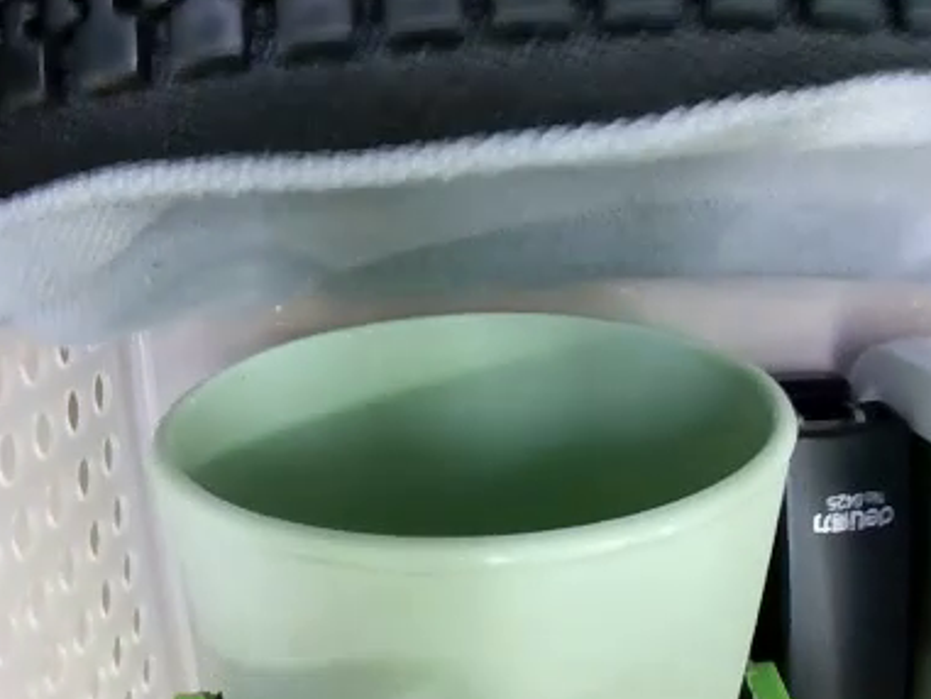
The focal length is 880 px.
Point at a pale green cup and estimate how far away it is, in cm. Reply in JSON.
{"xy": [365, 482], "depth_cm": 13.4}
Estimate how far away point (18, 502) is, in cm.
12.2
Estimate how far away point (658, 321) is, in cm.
16.7
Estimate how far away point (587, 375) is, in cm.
12.6
